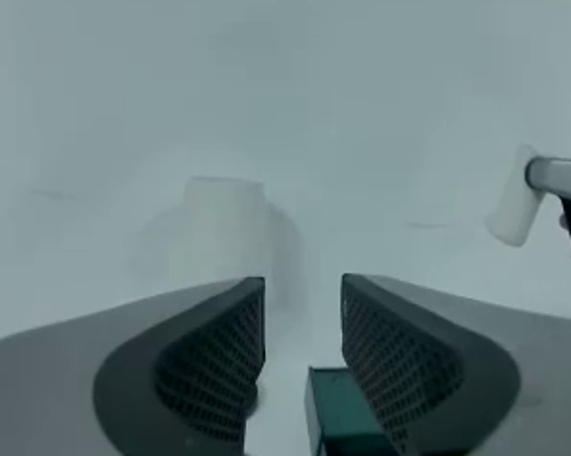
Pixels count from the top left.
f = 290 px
Question: quick q: the surface at (316, 287) under 1 m from the cam? Return a boolean.
Answer: true

Question: What is the depth value of the surface at (175, 214) in m?
Answer: The surface at (175, 214) sits about 0.534 m away.

Question: Need the farther of the surface at (308, 112) and the surface at (283, 289) from the camera.
Answer: It's the surface at (283, 289).

Question: how far behind the surface at (325, 60), depth-wise, is the surface at (560, 241) in m?
Answer: It's 0.109 m farther away.

Question: Say the depth of the surface at (347, 168). In m, please.
Answer: 0.520 m.

